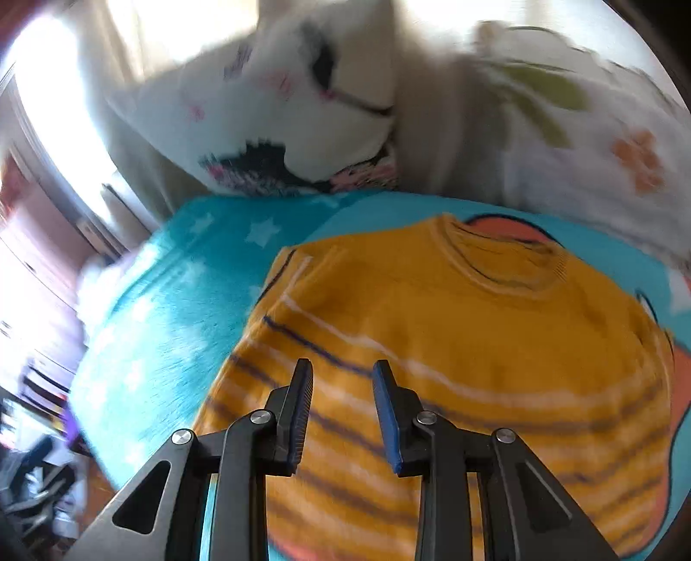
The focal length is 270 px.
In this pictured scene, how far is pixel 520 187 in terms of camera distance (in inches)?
9.91

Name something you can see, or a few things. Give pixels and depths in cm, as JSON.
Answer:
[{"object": "teal star blanket", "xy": [173, 302], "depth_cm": 27.7}, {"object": "mustard-yellow sweater", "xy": [454, 324], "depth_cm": 18.3}]

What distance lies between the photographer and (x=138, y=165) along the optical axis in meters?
0.364

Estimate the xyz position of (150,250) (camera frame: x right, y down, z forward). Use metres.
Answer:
(-0.323, -0.070, 0.359)

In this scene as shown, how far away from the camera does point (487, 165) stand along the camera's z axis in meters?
0.268

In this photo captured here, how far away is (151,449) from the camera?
0.571ft

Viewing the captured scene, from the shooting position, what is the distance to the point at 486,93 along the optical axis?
0.190 m

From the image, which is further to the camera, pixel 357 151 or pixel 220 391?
pixel 357 151

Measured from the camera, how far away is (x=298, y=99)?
19.9cm

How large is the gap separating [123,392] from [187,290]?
0.154 meters

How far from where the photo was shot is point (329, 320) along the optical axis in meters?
0.209

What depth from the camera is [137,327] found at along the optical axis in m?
0.270

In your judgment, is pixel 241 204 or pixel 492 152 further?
pixel 241 204

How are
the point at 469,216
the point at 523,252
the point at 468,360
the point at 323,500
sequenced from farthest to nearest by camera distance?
the point at 469,216, the point at 523,252, the point at 468,360, the point at 323,500

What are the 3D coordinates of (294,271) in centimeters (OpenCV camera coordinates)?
(-4.3, -1.8, 23.4)

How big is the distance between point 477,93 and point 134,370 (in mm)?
497

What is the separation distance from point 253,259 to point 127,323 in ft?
0.706

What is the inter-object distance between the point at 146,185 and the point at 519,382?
642 millimetres
